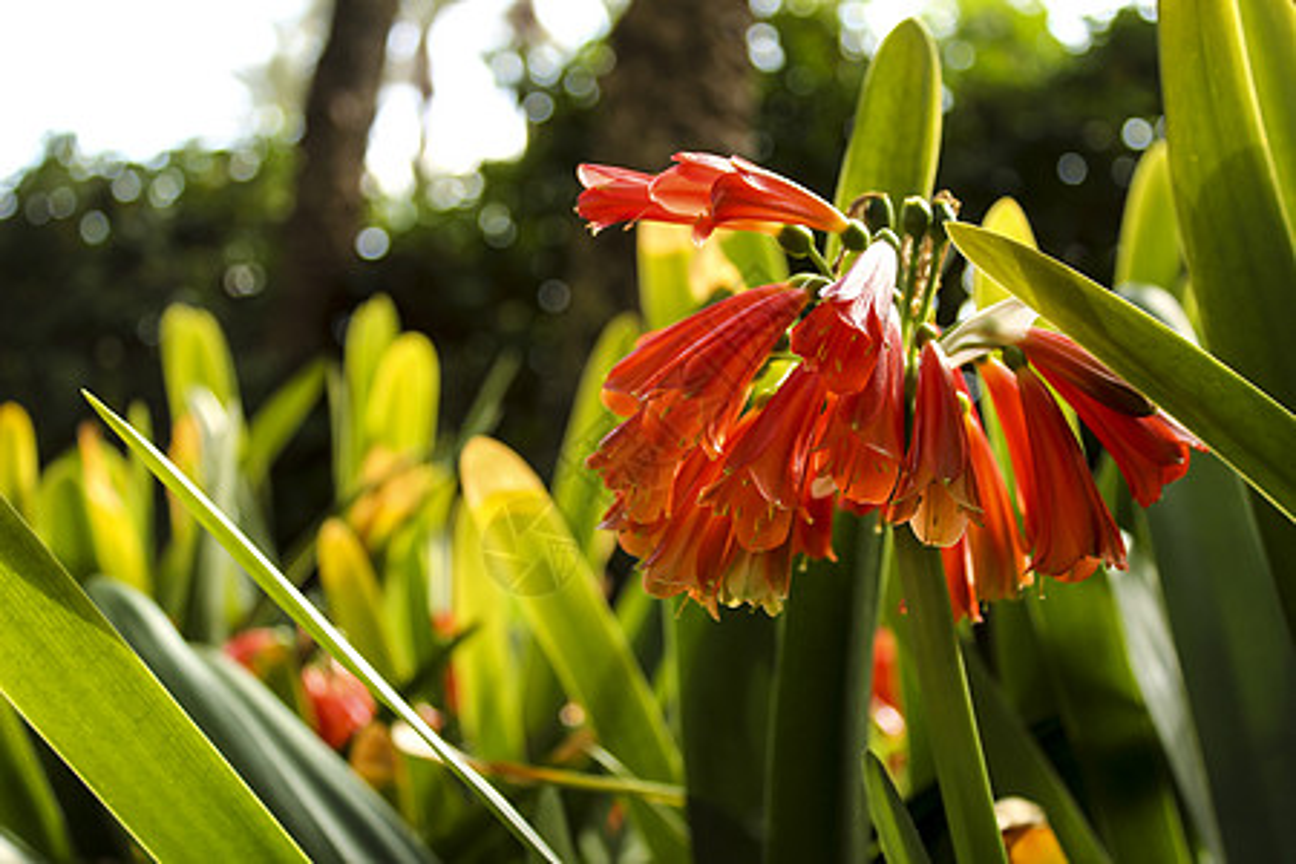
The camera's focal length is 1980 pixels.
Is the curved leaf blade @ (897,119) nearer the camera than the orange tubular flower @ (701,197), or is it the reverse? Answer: the orange tubular flower
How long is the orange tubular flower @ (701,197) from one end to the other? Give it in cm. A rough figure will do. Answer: I'd put the orange tubular flower @ (701,197) at 5 centimeters.
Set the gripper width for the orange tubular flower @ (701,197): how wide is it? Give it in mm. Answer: roughly 15 millimeters
